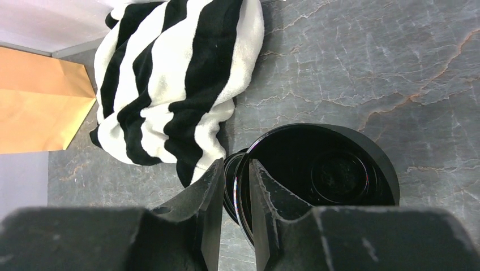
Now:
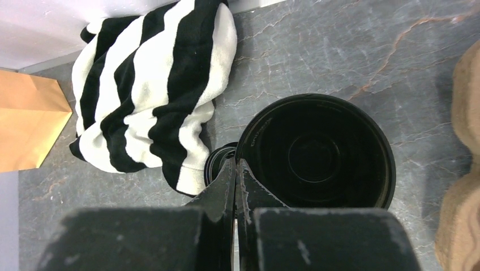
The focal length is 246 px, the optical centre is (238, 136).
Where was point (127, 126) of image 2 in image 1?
[143, 119]
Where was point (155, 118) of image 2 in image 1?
[171, 114]
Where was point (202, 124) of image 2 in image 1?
[220, 123]
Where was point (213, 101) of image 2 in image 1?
[233, 99]
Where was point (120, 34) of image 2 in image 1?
[143, 21]
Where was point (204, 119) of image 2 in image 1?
[222, 118]
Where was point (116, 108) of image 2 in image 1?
[133, 100]
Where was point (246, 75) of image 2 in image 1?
[272, 73]
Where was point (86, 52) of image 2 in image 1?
[109, 39]
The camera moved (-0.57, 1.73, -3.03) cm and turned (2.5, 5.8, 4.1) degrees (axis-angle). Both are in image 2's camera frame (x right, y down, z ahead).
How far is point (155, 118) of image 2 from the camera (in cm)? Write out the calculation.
In image 1: (171, 114)
Lens distortion: small
Without the rotation = (171, 114) rotated by (-2.5, -5.8, -4.1) degrees = (143, 130)
Shift in x = 143 - 155 = -12 px
Pixels from centre = 143 - 238 = -95 px
Depth = (focal length * move right - pixels from centre * move ahead) / shift = (246 * (-0.57) - (-95) * (-3.03)) / (-12) = (-140.22 - 287.85) / (-12) = -428.07 / (-12) = 35.7 cm
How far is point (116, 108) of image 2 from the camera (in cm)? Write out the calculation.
In image 1: (133, 100)
Lens distortion: small
Without the rotation = (133, 100) rotated by (-2.5, -5.8, -4.1) degrees = (101, 118)
Shift in x = 101 - 116 = -15 px
Pixels from centre = 101 - 238 = -137 px
Depth = (focal length * move right - pixels from centre * move ahead) / shift = (246 * (-0.57) - (-137) * (-3.03)) / (-15) = (-140.22 - 415.11) / (-15) = -555.33 / (-15) = 37.0 cm
